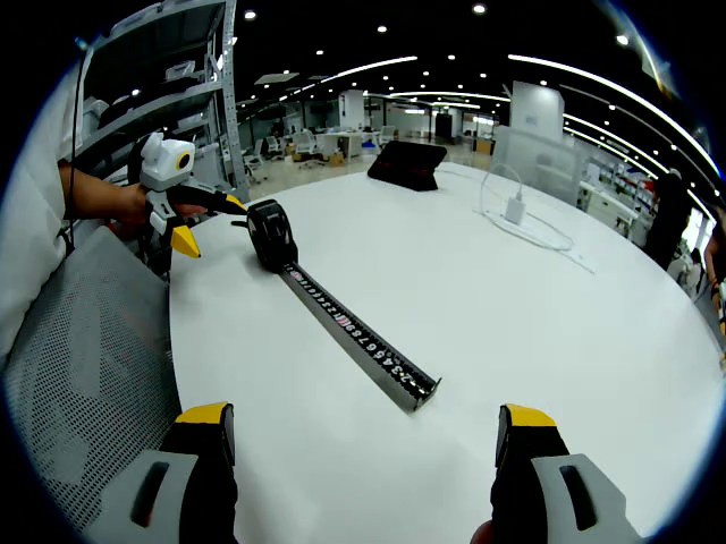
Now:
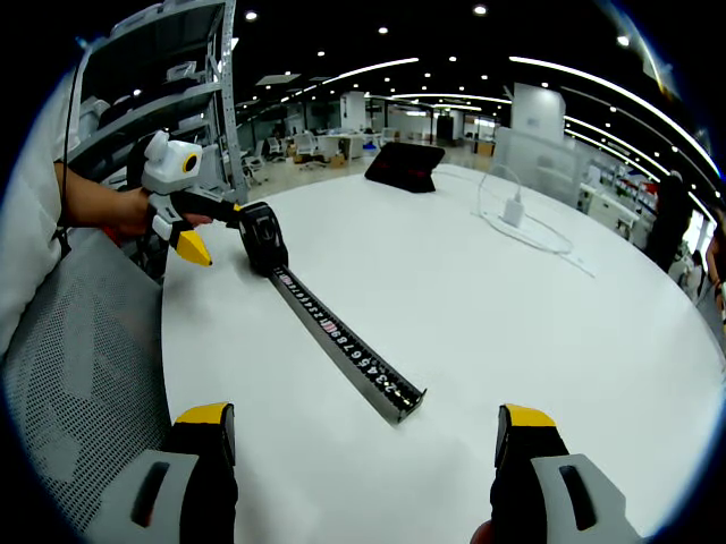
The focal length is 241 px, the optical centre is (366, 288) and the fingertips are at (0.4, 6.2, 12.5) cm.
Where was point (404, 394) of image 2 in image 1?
[419, 383]
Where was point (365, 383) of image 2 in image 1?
[381, 374]
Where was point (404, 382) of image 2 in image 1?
[418, 372]
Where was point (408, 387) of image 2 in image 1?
[423, 376]
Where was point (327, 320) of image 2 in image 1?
[340, 314]
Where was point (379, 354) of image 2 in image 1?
[393, 346]
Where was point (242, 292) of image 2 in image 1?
[251, 289]
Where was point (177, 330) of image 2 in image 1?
[185, 327]
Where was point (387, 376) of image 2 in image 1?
[402, 367]
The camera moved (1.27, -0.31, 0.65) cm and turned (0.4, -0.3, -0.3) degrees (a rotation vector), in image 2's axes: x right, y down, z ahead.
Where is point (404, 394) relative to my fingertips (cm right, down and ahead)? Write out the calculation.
Same point in image 1: (419, 383)
Lens distortion: too large to triangulate
Estimated depth ≈ 15.6 cm
Right of the camera ≈ 2.7 cm
Down from the camera ≈ 7.4 cm
Offset = (right, down, depth) − fingertips = (2.7, 7.4, 15.6) − (0.4, 6.2, 12.5) = (2.3, 1.2, 3.1) cm
Would the fingertips close on that exact spot? no
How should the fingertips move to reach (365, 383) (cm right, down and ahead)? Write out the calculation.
Same point in image 1: (381, 374)
Lens distortion: small
Corrected for the turn = (381, 374) rotated by (-0.4, 0.3, 0.3) degrees = (382, 376)
Disparity in x = 382 − 365 = 17 px
Pixels from centre = 382 − 366 = 16 px
Depth = (focal length × move right − pixels from centre × move ahead) / disparity = (241 × 1.27 − 16 × 0.65) / 17 = (306.07 − 10.4) / 17 = 295.67 / 17 = 17.4 cm
Right of the camera ≈ 0.0 cm
Down from the camera ≈ 7.3 cm
Offset = (right, down, depth) − fingertips = (0.0, 7.3, 17.4) − (0.4, 6.2, 12.5) = (-0.4, 1.1, 4.9) cm
Would the fingertips close on that exact spot? no
